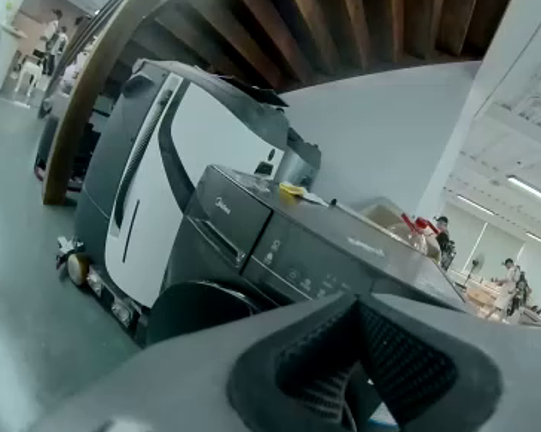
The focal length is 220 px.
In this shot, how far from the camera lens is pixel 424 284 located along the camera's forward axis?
30.5 centimetres

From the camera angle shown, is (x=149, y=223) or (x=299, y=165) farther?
(x=299, y=165)

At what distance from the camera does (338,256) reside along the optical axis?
0.33 metres

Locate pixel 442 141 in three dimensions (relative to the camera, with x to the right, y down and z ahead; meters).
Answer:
(1.219, -0.533, 1.241)

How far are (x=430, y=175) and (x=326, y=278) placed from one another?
147.0 centimetres

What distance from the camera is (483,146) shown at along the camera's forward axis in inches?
77.93

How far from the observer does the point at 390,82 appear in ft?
4.49

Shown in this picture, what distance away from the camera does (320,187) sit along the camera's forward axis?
166.2 centimetres

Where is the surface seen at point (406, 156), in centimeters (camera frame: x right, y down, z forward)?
(95.7, -42.2, 136.3)

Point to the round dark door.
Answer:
(192, 308)

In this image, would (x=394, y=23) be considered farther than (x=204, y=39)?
No

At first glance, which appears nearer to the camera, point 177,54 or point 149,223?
point 149,223

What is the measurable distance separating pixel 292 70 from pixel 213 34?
0.65 m

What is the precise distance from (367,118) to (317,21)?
784 mm

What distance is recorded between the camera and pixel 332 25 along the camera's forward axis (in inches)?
46.04

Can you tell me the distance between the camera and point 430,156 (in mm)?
1290

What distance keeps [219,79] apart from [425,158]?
1422 mm

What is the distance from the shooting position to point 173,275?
1.741 feet
